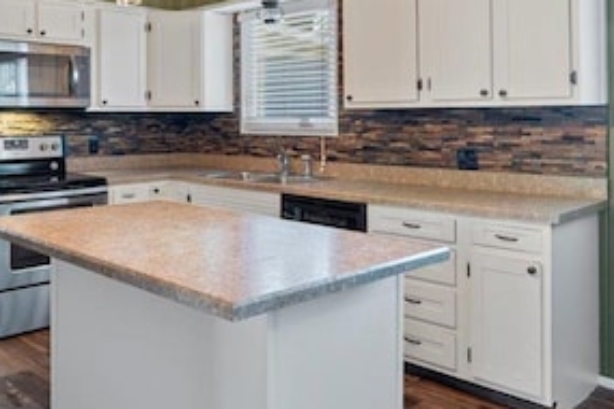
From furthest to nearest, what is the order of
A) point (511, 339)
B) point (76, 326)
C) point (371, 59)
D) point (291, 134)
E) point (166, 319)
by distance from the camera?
point (291, 134)
point (371, 59)
point (511, 339)
point (76, 326)
point (166, 319)

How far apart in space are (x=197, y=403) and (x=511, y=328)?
1.69m

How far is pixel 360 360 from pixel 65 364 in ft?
3.84

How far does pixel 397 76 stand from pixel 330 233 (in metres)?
1.68

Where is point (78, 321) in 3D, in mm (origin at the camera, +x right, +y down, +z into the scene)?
(-845, 426, 2493)

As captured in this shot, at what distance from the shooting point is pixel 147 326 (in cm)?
218

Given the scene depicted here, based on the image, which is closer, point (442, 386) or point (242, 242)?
point (242, 242)

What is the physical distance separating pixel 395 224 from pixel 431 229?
194 mm

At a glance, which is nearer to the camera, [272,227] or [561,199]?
[272,227]

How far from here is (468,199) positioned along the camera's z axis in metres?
3.49

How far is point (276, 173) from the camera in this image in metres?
4.90

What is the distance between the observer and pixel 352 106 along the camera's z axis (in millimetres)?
4070

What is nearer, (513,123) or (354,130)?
(513,123)

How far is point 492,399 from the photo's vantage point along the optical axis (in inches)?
132

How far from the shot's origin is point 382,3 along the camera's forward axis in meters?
3.81

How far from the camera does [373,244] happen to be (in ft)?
7.25

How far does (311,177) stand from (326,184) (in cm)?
41

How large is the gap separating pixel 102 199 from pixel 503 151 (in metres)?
2.47

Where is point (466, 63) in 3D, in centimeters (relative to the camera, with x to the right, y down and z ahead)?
(80, -73, 351)

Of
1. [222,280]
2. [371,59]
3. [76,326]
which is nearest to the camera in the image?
[222,280]

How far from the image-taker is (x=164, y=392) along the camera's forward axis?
7.02ft

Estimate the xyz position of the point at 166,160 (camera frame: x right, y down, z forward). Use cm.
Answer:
(-116, -37, 550)

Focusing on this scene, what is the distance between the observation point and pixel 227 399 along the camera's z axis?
187 centimetres
